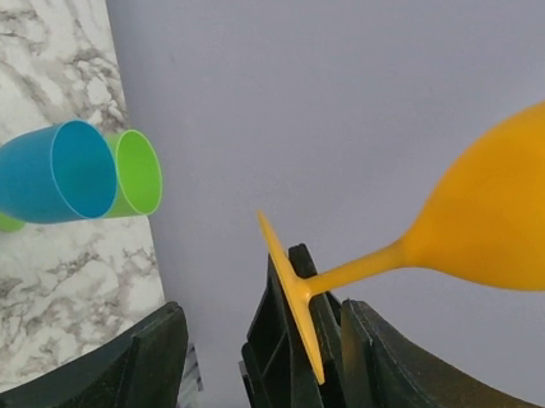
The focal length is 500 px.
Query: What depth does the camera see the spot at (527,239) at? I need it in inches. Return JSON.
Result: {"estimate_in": 7.1}
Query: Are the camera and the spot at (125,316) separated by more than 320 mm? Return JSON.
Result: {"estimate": true}
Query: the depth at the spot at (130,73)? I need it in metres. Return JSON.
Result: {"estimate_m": 0.838}
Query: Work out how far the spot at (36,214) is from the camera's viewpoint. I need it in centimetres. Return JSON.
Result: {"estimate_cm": 40.9}
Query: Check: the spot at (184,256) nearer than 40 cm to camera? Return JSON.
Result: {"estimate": false}
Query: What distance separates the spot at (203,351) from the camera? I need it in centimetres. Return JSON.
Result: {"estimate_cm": 88.1}
